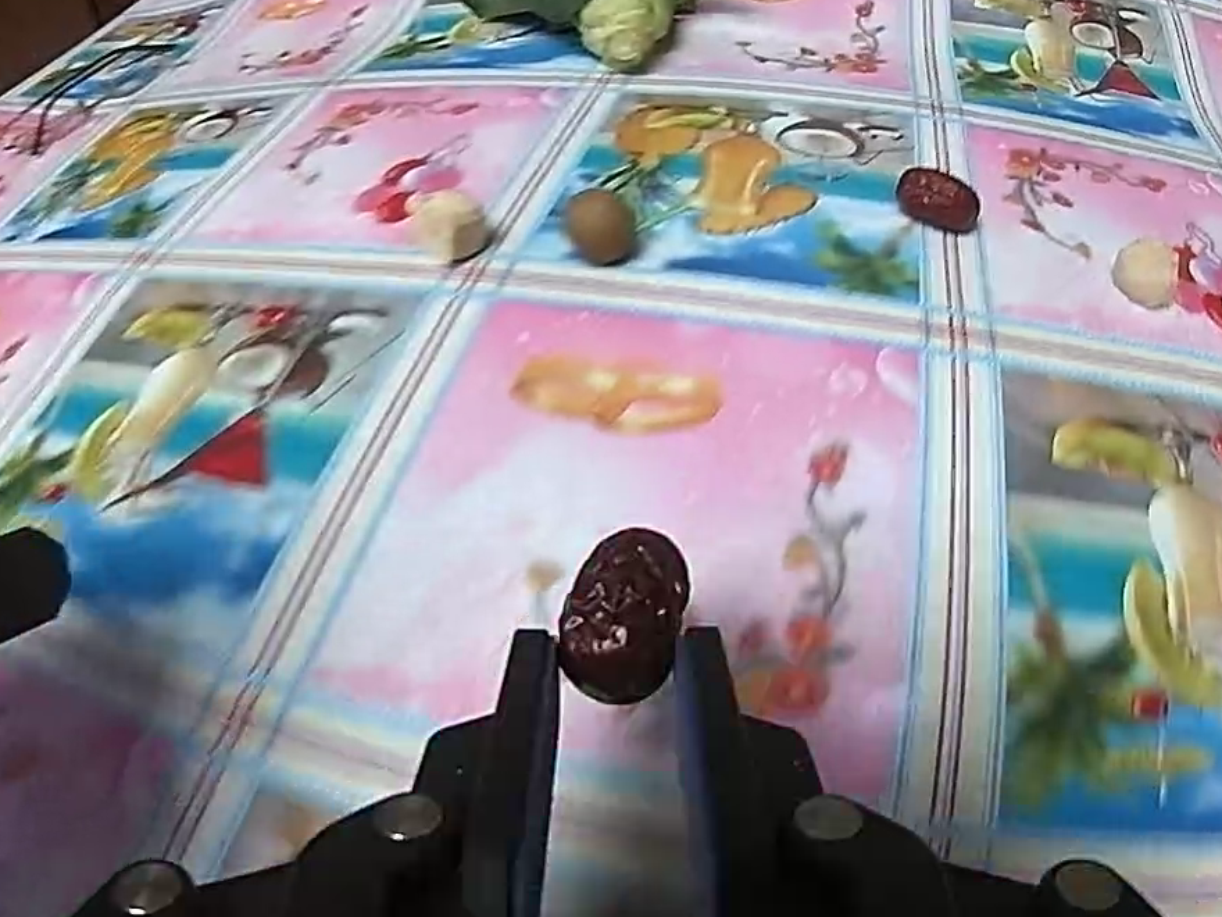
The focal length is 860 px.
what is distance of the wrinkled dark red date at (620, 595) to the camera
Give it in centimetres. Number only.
12.1

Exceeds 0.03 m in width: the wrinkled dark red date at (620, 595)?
No

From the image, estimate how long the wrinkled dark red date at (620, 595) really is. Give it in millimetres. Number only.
27

